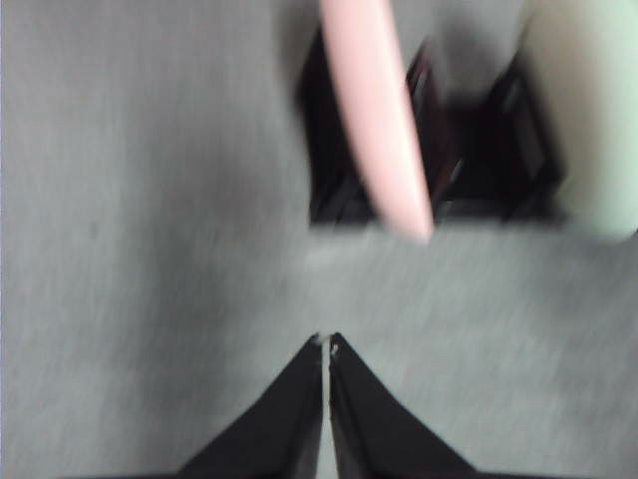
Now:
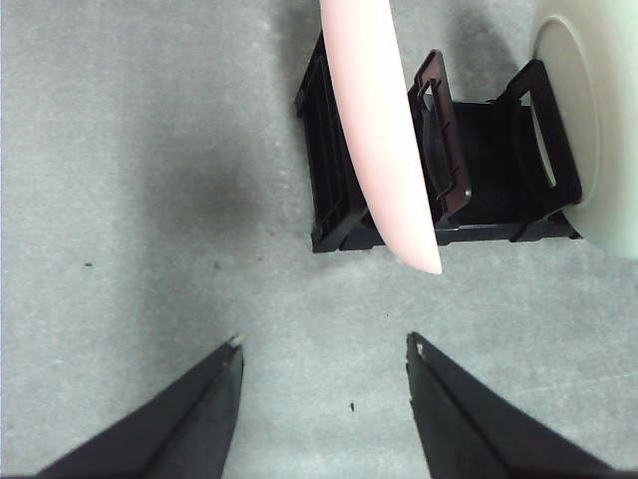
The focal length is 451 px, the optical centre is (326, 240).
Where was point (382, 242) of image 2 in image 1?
[376, 216]
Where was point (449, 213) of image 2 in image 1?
[441, 186]
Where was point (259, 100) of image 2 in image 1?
[261, 84]
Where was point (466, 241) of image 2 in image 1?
[458, 218]
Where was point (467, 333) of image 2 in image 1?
[458, 307]
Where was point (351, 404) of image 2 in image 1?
hidden
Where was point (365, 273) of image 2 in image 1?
[360, 248]
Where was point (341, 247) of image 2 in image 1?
[338, 220]
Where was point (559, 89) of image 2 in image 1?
[544, 71]
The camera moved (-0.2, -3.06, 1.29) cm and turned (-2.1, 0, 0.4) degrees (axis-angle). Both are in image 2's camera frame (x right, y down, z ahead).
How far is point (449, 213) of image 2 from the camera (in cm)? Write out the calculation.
Match in image 1: (441, 186)
Lens distortion: small
Corrected for the turn = (441, 186) rotated by (2.1, 0, -0.4) degrees = (441, 168)
Disparity in y = 168 − 213 = -45 px
Pixels from centre = 168 − 240 = -72 px
Depth = (focal length × move down − pixels from centre × move ahead) ÷ disparity = (451 × (-3.06) − (-72) × 1.29) ÷ (-45) = (-1380.06 − (-92.88)) ÷ (-45) = -1287.18 ÷ (-45) = 28.6 cm
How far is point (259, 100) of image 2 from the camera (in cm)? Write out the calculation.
Match in image 1: (261, 84)
Lens distortion: small
Corrected for the turn = (261, 84) rotated by (2.1, 0, -0.4) degrees = (259, 66)
Disparity in y = 66 − 100 = -34 px
Pixels from centre = 66 − 240 = -174 px
Depth = (focal length × move down − pixels from centre × move ahead) ÷ disparity = (451 × (-3.06) − (-174) × 1.29) ÷ (-34) = (-1380.06 − (-224.46)) ÷ (-34) = -1155.6 ÷ (-34) = 34.0 cm
